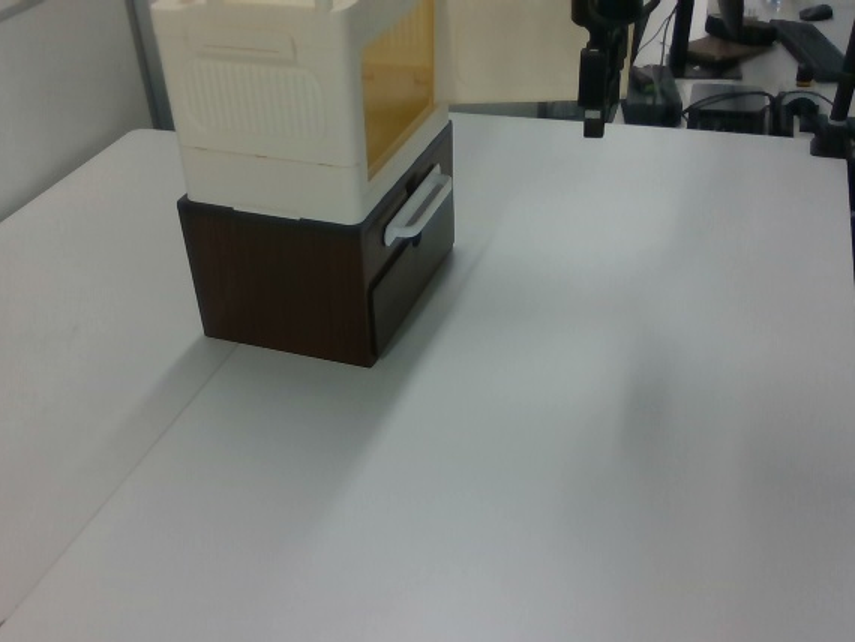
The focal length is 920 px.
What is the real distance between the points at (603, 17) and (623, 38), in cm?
6.0
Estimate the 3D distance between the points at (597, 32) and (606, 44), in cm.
1.6
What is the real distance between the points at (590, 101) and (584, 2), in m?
0.100
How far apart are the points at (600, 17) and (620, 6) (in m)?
0.021
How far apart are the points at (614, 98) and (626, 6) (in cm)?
15.0
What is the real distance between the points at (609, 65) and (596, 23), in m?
0.052
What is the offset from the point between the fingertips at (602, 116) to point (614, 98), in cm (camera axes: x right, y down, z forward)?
2.1, -2.8, 2.6
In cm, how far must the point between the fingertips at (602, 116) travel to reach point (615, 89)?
4.6
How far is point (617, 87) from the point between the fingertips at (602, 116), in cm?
4.7
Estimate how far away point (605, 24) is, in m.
0.952
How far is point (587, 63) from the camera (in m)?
0.952
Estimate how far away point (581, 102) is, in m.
0.975
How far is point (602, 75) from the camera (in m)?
0.952
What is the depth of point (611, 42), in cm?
96.9
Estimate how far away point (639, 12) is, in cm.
95.7
